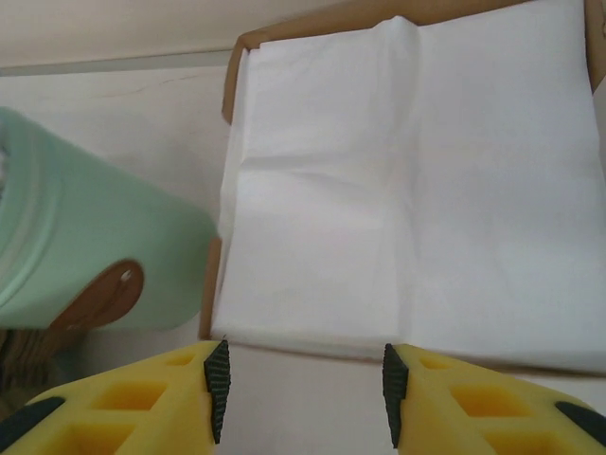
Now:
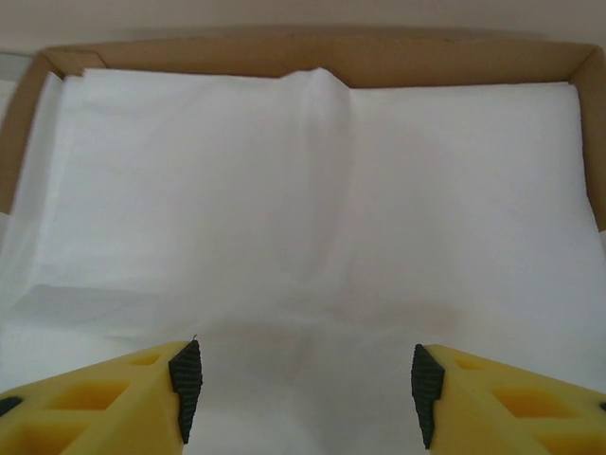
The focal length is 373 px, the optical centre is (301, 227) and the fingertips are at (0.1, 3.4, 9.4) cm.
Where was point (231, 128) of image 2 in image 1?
[344, 62]
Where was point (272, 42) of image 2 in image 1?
[366, 5]
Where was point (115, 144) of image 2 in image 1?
[280, 82]
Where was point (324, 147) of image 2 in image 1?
[401, 64]
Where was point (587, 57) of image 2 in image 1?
out of view
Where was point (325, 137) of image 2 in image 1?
[401, 60]
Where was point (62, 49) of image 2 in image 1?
[249, 33]
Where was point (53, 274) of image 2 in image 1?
[255, 152]
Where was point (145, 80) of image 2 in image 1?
[293, 43]
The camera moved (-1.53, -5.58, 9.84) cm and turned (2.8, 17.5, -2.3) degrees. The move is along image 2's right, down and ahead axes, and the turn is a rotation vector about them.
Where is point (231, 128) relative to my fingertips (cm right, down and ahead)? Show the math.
Same point in image 1: (344, 62)
Lens distortion: small
Without the rotation = (344, 62) rotated by (-2.8, -17.5, 2.3) degrees = (236, 82)
Disparity in y = 82 − 128 = -46 px
Pixels from centre = 82 − 227 = -145 px
Depth = (focal length × move down − pixels from centre × move ahead) / disparity = (373 × (-5.58) − (-145) × 9.84) / (-46) = (-2081.34 − (-1426.8)) / (-46) = -654.54 / (-46) = 14.2 cm
Right of the camera = (x − centre x) × depth / focal length = (231 − 301) × 14.2 / 373 = -2.7 cm
Down from the camera = (y − centre y) × depth / focal length = (128 − 227) × 14.2 / 373 = -3.8 cm
Offset = (right, down, depth) − fingertips = (-2.7, -3.8, 14.2) − (0.1, 3.4, 9.4) = (-2.8, -7.2, 4.8) cm
Between the fingers? no
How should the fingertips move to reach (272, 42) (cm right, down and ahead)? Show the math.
Same point in image 1: (366, 5)
Lens distortion: small, but there's too little parallax to triangulate reliably
Depth ≈ 14.4 cm
Right of the camera = (x − centre x) × depth / focal length = (272 − 301) × 14.4 / 373 = -1.1 cm
Down from the camera = (y − centre y) × depth / focal length = (42 − 227) × 14.4 / 373 = -7.1 cm
Offset = (right, down, depth) − fingertips = (-1.1, -7.1, 14.4) − (0.1, 3.4, 9.4) = (-1.2, -10.5, 5.0) cm
Between the fingers? no
